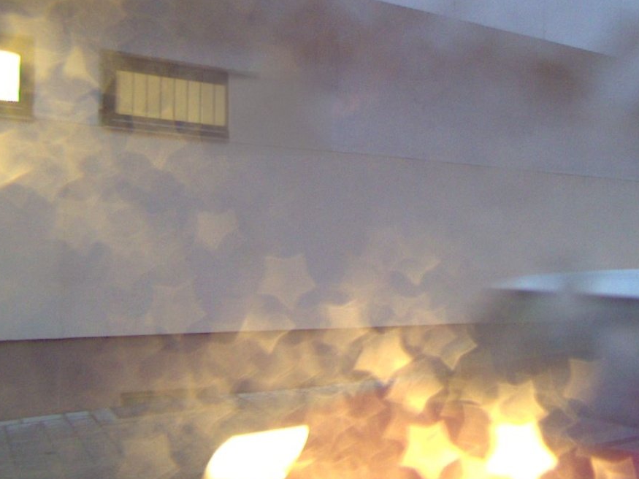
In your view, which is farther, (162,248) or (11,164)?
(162,248)

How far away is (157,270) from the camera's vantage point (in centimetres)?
698

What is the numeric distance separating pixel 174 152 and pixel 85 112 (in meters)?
0.85

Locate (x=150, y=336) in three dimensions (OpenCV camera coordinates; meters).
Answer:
(-1.57, 0.88, 6.98)

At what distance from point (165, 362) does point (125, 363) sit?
37cm

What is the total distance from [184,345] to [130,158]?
1.77 metres

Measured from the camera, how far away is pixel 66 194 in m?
6.65

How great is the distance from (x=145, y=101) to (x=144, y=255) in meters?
1.42

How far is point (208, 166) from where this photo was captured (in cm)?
722

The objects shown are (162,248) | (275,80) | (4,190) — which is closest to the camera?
(4,190)

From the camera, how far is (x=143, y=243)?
694 centimetres

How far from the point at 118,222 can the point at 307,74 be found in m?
2.45

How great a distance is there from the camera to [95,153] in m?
6.75

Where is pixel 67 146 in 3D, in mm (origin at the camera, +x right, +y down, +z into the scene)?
(-2212, -796, 6672)

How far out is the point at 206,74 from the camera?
7.30 m

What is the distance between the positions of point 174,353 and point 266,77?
282 cm

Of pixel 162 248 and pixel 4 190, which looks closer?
pixel 4 190

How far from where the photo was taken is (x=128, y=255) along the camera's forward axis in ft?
22.6

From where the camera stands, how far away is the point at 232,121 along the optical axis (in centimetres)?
744

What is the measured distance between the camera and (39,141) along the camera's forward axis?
21.6ft

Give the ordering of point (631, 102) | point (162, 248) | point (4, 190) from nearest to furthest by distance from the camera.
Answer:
point (4, 190) → point (162, 248) → point (631, 102)

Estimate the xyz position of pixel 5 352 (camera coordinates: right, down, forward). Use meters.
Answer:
(-2.65, 0.93, 6.45)

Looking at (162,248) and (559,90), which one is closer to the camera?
(162,248)
